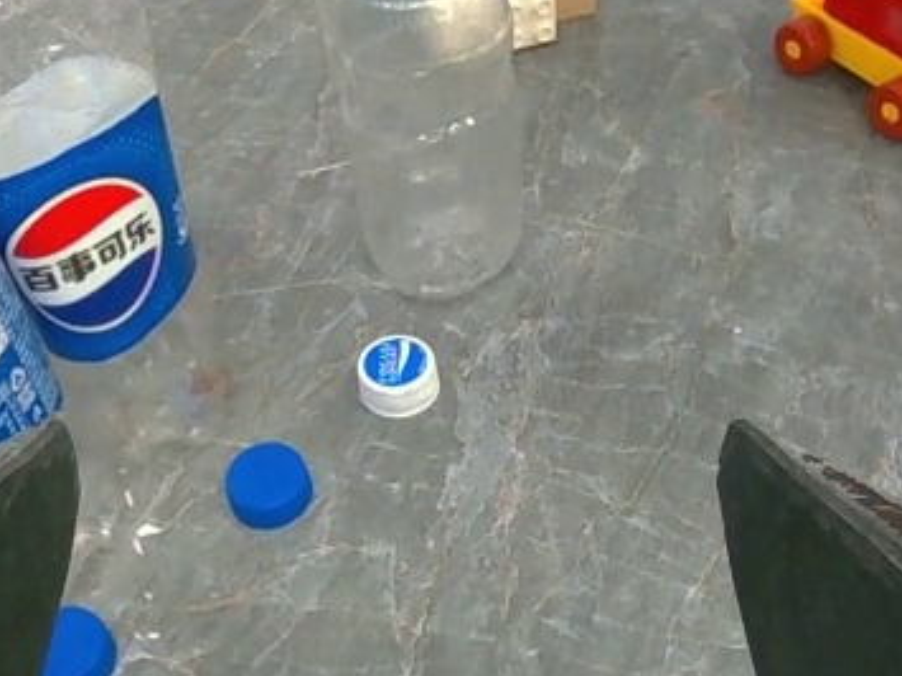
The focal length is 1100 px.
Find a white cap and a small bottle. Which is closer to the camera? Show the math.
White cap: at (400, 377), depth ~ 41.1 cm
Small bottle: at (26, 31), depth ~ 29.2 cm
Compare the depths: 29.2 < 41.1
Closer to the camera: small bottle
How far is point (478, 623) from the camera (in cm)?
35.3
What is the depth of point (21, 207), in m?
0.317
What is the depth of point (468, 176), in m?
0.415
